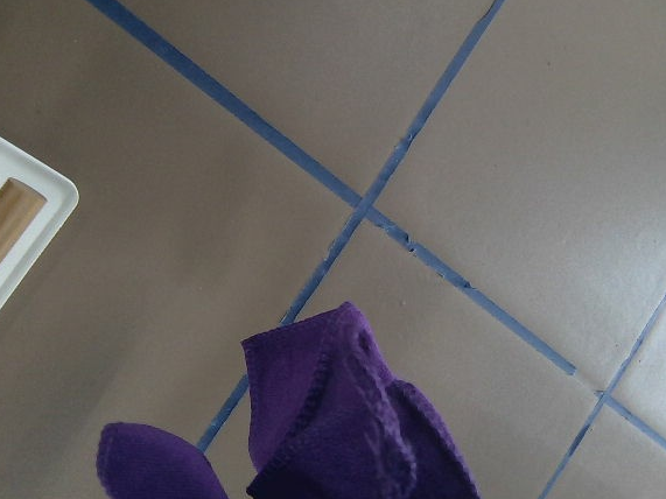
1. How far does the camera sit from the towel seen at x=342, y=437?
0.151 m
2. How far does the camera sit from the spot at pixel x=317, y=215?
0.379 m
3. How far does the camera sit from the spot at pixel x=23, y=153?
0.289 m
4. How far does the camera sit from the spot at pixel x=219, y=457?
0.396 m
5. How far does the camera sit from the spot at pixel x=217, y=127?
0.332 m
